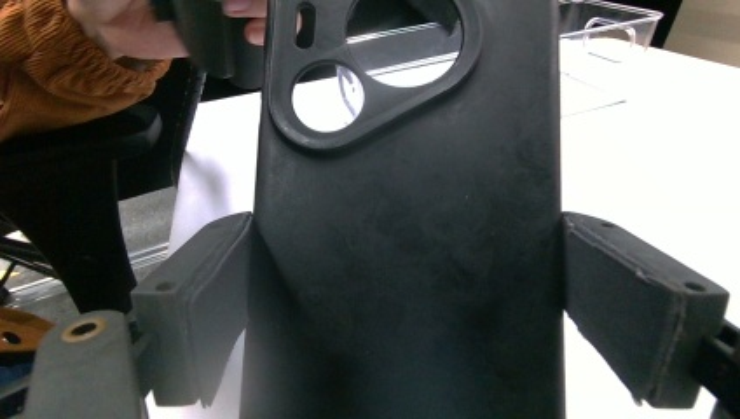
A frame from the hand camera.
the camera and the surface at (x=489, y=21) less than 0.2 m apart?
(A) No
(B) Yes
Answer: B
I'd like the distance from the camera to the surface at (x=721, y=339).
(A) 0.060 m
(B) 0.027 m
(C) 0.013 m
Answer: A
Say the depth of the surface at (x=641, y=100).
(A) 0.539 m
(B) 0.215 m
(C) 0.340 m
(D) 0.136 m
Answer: C
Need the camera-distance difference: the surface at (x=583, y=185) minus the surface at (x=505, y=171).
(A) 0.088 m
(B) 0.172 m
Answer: B
